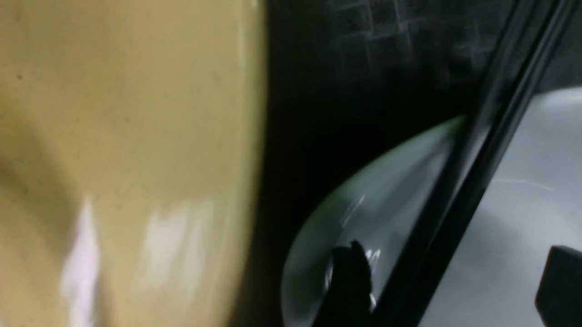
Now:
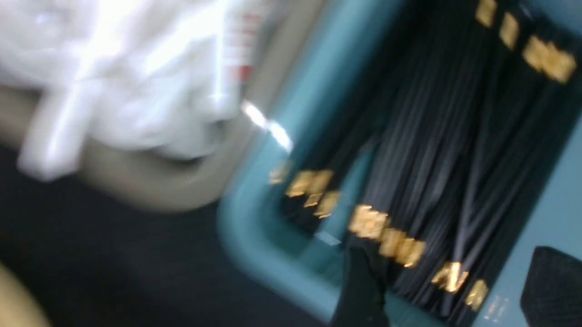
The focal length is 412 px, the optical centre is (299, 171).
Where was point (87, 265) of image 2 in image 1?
out of view
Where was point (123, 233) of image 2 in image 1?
out of view
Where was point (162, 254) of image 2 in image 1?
out of view
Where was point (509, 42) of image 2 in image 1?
out of view
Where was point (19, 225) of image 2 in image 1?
out of view
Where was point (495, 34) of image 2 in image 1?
out of view
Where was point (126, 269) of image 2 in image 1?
out of view
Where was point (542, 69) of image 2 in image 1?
out of view
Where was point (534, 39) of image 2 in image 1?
out of view
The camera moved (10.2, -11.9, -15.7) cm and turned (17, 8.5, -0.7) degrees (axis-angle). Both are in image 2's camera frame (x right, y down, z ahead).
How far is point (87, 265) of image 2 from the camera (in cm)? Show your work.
In image 1: out of view, so can't triangulate
Depth by eye ~ 29.2 cm
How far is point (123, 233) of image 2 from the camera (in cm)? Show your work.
In image 1: out of view, so can't triangulate
Depth by eye ~ 29.6 cm
